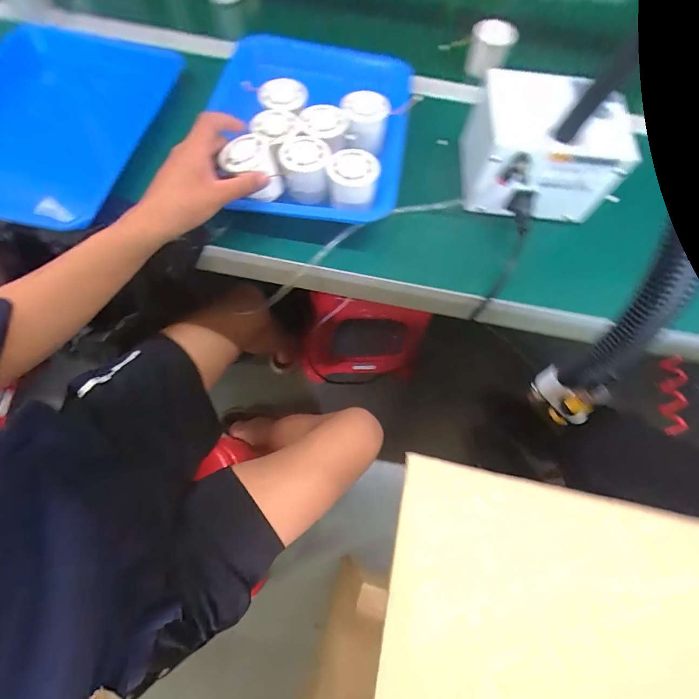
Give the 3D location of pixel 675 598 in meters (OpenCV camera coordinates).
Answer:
(0.202, 0.154, 0.229)

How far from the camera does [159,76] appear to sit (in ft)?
1.850

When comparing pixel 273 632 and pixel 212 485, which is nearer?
pixel 212 485

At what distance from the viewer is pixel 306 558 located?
0.975 metres

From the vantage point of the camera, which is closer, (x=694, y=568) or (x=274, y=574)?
(x=694, y=568)

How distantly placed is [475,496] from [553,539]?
55 mm

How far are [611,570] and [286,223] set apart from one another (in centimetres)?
44.2

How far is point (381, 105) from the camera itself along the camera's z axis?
1.511 ft

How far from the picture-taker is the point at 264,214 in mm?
449

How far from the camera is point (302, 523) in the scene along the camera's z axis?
55.4 centimetres

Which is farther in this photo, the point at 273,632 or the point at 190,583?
the point at 273,632

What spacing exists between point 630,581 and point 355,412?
17.22 inches

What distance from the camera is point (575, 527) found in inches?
9.44

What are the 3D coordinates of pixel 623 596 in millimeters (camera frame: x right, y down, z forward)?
(169, 152, 228)

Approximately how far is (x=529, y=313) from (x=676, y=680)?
13.35 inches

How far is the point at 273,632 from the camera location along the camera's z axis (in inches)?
35.14

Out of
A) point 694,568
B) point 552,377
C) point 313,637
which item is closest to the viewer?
point 694,568

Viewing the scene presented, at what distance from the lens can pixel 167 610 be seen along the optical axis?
412 millimetres

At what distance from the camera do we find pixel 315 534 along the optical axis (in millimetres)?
1003

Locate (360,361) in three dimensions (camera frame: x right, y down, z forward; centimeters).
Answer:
(3.0, 3.2, 100.5)

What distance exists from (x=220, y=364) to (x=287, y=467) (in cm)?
23.0

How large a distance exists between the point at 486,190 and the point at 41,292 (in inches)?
19.37

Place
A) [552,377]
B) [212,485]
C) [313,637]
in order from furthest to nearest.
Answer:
[313,637] > [212,485] > [552,377]
